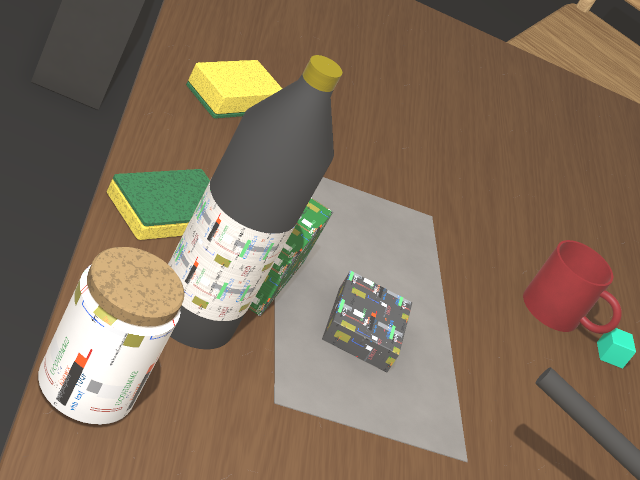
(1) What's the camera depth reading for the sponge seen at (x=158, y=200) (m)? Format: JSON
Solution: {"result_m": 1.39}
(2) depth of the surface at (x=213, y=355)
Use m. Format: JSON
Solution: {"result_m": 1.29}
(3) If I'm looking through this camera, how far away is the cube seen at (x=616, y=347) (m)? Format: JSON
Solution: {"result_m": 1.56}
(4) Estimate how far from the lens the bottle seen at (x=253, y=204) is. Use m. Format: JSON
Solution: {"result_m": 1.18}
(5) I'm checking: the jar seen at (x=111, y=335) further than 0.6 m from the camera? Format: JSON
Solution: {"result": true}
